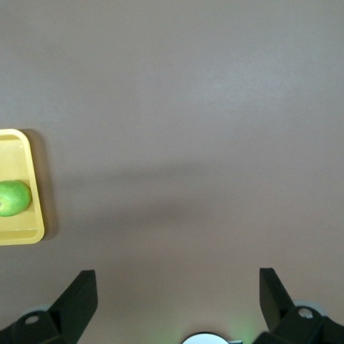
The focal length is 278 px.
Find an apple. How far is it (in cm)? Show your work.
Pixel: (8, 197)
Edges: (6, 180), (9, 216)
Size in the image = sqrt((9 - 6)^2 + (216 - 180)^2) = 36 px
Actual size: about 7.7 cm
Depth = focal length * actual size / size in the image = 278 * 7.7 / 36 = 59.5 cm
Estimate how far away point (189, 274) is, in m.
0.673
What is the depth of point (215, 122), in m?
0.599
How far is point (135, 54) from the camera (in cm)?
57.7
